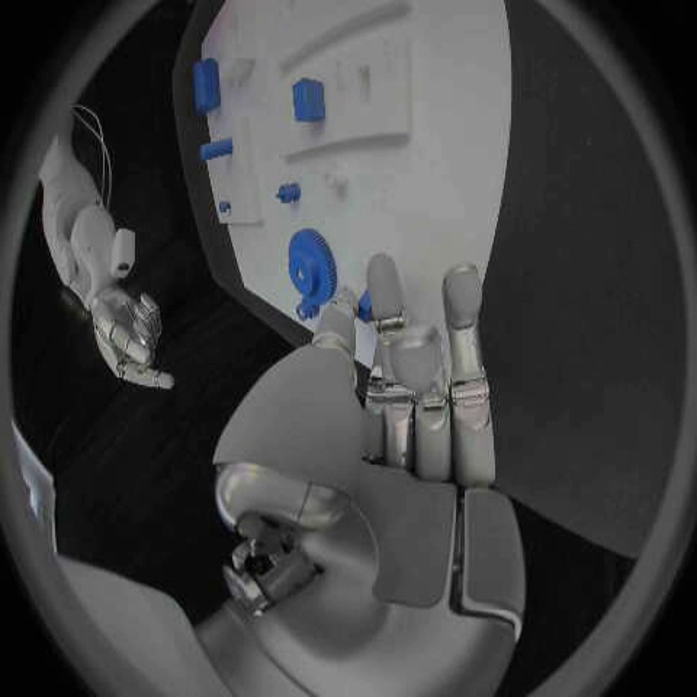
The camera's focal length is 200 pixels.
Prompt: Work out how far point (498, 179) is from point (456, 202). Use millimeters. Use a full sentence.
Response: The actual distance between point (498, 179) and point (456, 202) is close to 26 millimeters.

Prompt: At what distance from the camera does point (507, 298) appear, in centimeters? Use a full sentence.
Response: Point (507, 298) sits 10.0 centimeters from the camera.

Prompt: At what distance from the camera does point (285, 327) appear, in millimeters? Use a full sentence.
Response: From where the picture was taken, point (285, 327) is about 312 millimeters away.

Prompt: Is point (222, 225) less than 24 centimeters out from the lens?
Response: No.

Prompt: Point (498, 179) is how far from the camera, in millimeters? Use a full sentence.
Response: From the viewpoint of this photo, point (498, 179) is 70 millimeters away.

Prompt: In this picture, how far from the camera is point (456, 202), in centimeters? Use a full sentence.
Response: From the viewpoint of this photo, point (456, 202) is 9.0 centimeters away.

